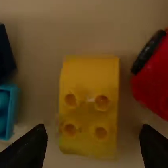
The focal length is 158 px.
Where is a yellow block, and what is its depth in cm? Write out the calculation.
Location: (89, 118)
Opposite edges: (59, 105), (117, 107)
Apparent size = √((117 - 59)² + (107 - 105)²) = 58 px
Physical size ≈ 3.1 cm
Distance = focal length · physical size / apparent size = 158 · 3.1 / 58 = 8.4 cm
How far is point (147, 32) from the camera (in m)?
0.096
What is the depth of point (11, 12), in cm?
11.1
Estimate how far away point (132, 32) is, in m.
0.098
